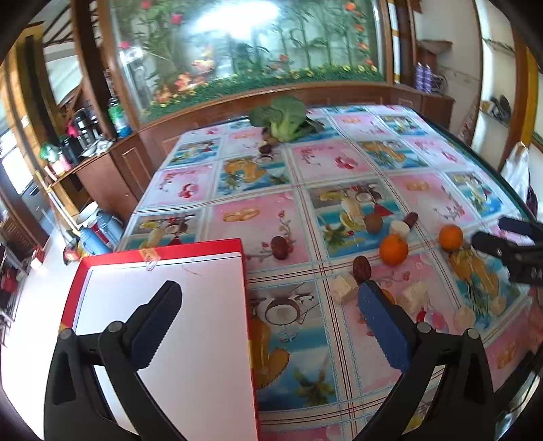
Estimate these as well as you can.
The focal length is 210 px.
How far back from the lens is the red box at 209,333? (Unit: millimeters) roughly 167mm
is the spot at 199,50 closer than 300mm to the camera no
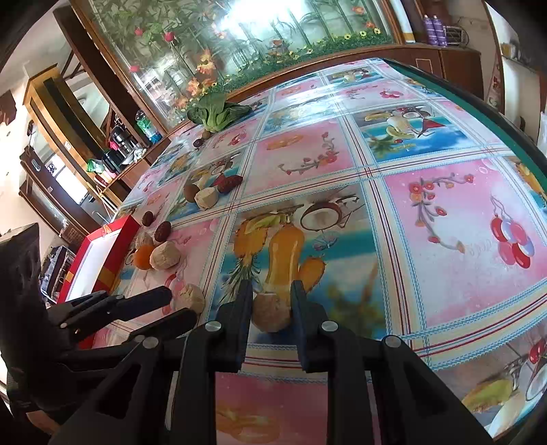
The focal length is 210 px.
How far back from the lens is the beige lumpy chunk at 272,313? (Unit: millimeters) roughly 105mm
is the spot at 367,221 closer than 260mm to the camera yes
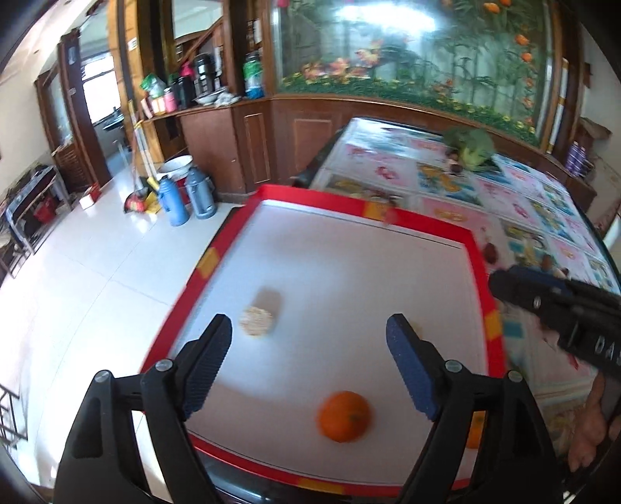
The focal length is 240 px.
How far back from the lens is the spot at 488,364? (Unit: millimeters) roughly 138mm
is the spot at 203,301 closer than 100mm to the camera no
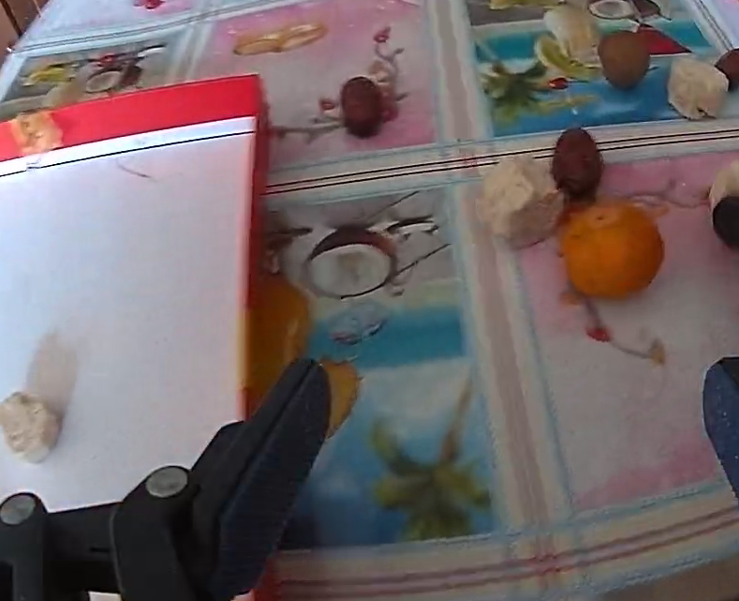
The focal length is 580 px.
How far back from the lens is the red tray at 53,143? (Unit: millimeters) roughly 233mm
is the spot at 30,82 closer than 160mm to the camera no
